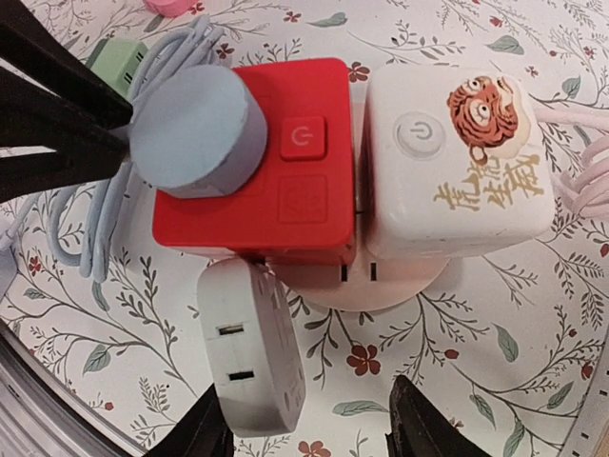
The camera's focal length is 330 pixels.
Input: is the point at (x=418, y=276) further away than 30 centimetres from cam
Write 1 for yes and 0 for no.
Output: 0
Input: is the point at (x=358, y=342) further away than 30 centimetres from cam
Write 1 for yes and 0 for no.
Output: 0
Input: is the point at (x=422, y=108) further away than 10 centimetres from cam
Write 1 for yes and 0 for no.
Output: 0
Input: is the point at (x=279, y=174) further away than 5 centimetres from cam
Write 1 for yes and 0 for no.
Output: 1
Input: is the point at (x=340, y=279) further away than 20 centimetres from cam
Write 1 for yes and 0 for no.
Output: 0
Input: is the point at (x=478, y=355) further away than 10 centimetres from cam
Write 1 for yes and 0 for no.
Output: 1
